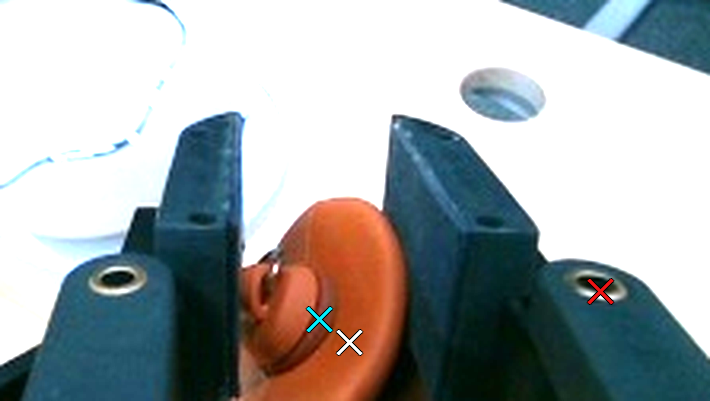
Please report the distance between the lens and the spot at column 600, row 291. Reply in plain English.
Estimated at 7.8 cm.
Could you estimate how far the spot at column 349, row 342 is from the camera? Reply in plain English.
It's about 9.5 cm away.
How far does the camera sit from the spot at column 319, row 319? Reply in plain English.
That's 9.8 cm.
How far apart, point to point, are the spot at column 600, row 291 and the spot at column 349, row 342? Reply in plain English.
Around 3.3 cm.
